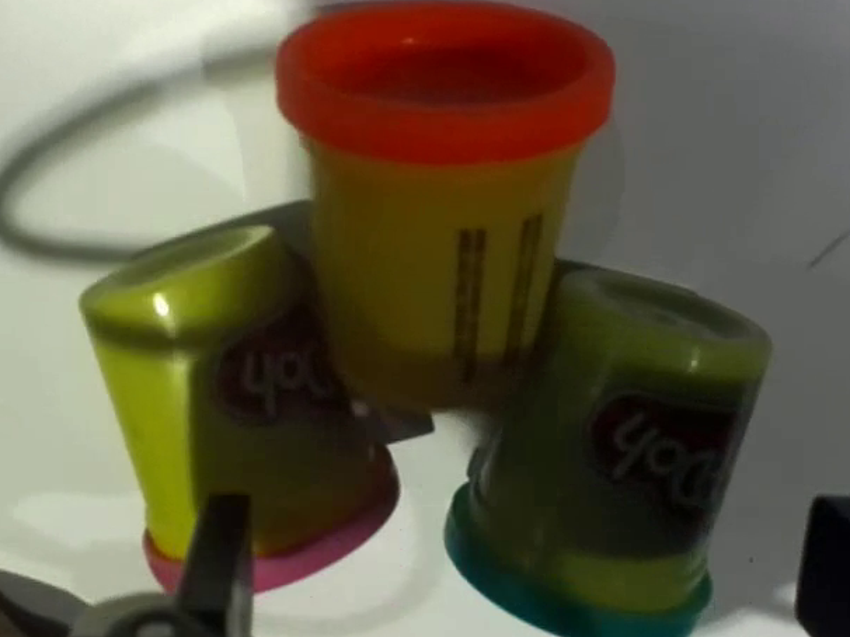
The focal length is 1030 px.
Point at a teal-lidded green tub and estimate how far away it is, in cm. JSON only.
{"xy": [629, 439], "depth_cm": 17.1}
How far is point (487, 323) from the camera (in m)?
0.17
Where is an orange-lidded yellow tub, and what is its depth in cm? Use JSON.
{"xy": [442, 256], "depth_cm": 15.6}
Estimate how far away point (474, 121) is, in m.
0.14
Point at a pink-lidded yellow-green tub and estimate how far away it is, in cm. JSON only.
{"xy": [185, 397], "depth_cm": 17.6}
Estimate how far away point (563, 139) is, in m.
0.15
